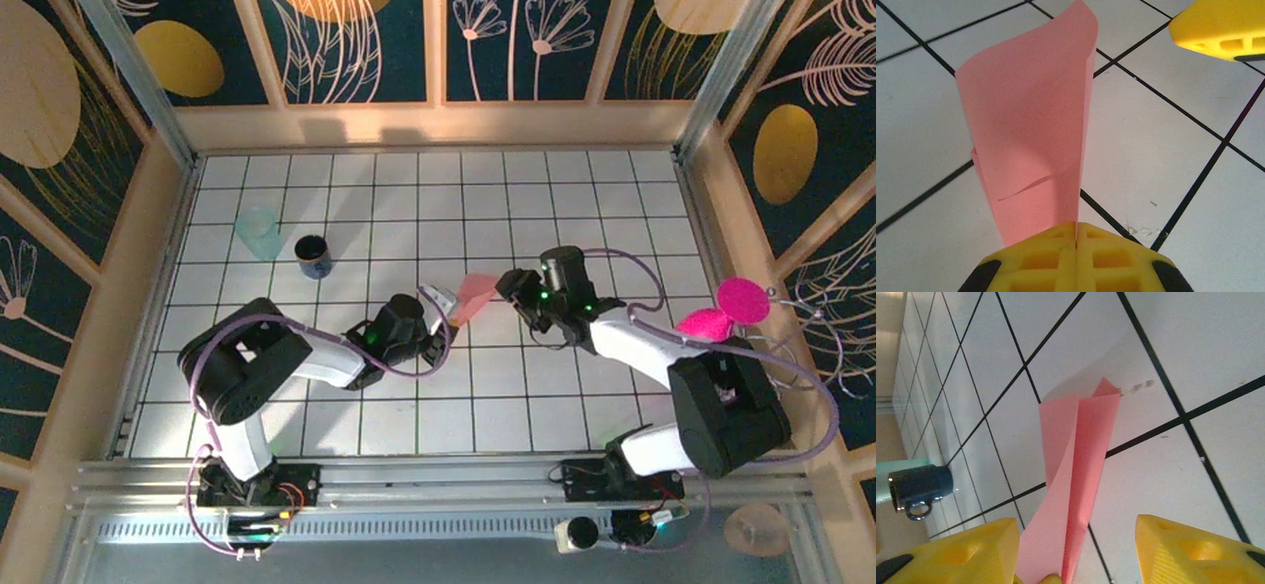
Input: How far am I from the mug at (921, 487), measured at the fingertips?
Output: 35.6 centimeters.
